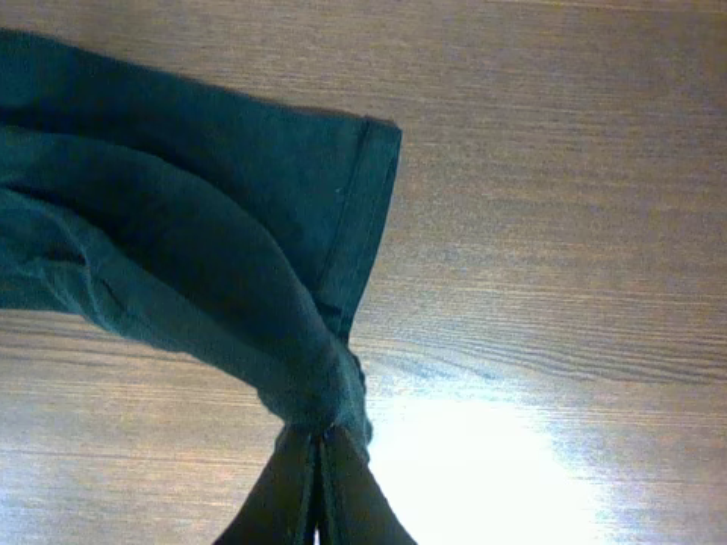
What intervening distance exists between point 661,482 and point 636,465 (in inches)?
0.96

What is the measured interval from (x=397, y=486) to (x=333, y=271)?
0.555ft

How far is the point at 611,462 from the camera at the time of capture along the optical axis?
395mm

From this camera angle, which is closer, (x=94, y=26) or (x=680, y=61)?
(x=94, y=26)

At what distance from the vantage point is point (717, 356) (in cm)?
40.2

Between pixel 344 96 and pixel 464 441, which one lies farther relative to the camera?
pixel 464 441

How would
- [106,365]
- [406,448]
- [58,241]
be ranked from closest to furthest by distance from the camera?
[58,241] → [106,365] → [406,448]

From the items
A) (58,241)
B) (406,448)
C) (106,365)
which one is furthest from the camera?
(406,448)

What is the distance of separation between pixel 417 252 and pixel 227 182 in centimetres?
14.4

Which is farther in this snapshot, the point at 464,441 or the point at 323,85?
the point at 464,441

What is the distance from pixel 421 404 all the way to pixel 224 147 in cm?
23.5

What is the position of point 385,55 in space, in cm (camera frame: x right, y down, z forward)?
(1.5, -15.6, 35.4)

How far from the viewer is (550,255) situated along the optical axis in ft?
1.243

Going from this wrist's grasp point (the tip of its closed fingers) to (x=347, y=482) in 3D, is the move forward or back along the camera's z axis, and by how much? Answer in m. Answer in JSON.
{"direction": "back", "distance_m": 0.026}

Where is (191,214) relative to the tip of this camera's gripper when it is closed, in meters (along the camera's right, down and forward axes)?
(-0.109, -0.075, 0.233)

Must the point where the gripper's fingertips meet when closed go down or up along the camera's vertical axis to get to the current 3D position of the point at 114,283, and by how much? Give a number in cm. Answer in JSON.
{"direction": "up", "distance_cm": 2.7}

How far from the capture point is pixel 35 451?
333 mm

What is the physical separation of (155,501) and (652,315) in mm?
397

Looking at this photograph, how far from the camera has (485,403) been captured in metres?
0.378

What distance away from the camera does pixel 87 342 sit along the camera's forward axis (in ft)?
1.096

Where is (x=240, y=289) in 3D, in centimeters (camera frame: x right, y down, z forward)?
(-8.5, 1.2, 33.2)

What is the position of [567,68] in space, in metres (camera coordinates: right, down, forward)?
(0.148, -0.150, 0.374)

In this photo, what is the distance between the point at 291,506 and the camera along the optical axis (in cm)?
6.2

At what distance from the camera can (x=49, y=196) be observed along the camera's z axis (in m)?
0.313

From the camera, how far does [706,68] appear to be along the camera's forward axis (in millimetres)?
389

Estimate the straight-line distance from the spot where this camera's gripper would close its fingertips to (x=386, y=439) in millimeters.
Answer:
290

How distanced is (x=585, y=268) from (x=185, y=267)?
292mm
